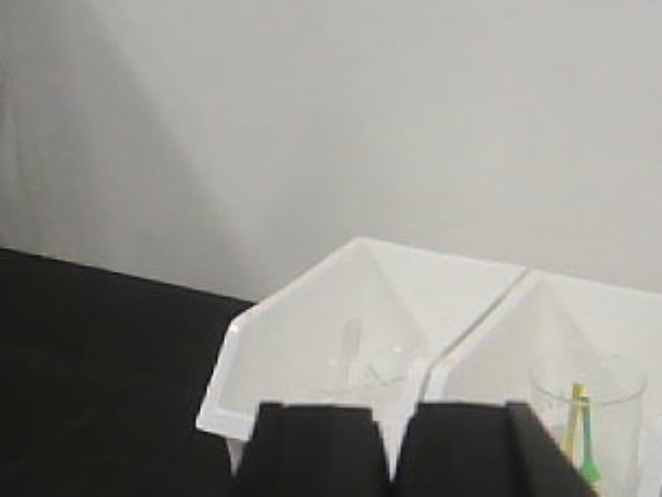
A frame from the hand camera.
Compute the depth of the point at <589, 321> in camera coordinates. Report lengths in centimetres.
82
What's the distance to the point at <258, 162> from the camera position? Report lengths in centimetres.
103
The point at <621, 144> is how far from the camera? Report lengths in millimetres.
836
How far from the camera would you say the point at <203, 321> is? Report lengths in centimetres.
104
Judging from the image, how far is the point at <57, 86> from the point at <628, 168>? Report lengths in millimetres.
602
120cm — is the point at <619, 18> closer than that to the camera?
yes
